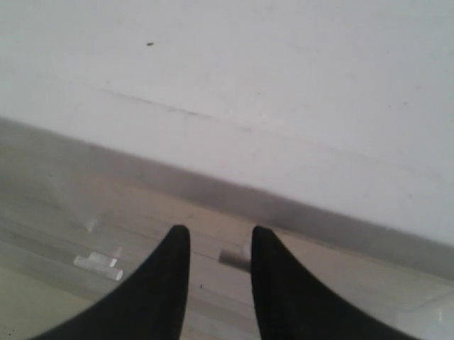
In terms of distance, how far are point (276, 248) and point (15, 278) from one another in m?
0.313

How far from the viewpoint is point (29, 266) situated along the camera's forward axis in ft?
1.052

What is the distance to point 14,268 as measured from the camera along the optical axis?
1.061ft

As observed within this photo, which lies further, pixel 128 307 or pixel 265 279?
pixel 265 279

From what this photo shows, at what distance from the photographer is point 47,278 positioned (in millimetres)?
318

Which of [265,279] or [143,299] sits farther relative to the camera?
[265,279]

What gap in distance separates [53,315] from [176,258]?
0.887ft

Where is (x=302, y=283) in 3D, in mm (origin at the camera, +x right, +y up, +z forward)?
(18, -29, 81)

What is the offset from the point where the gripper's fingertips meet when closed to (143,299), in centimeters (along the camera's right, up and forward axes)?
(-1.6, 0.2, -4.8)

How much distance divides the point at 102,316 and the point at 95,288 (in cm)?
25.8

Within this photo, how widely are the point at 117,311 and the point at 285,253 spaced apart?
0.151ft

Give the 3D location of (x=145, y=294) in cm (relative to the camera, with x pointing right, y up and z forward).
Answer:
(-1.7, -2.9, 7.4)

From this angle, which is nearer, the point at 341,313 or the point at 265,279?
the point at 341,313

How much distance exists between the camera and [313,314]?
6.7cm

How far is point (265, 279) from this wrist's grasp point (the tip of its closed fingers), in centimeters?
2.7

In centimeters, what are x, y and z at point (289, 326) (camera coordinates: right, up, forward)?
(1.2, -3.3, 6.8)

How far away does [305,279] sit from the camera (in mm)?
83

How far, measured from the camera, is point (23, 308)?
0.993ft

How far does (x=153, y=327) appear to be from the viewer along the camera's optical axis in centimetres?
6.2

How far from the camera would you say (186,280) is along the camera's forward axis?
0.097 m

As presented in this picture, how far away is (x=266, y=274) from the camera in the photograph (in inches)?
3.75

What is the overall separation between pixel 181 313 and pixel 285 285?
3.0 centimetres
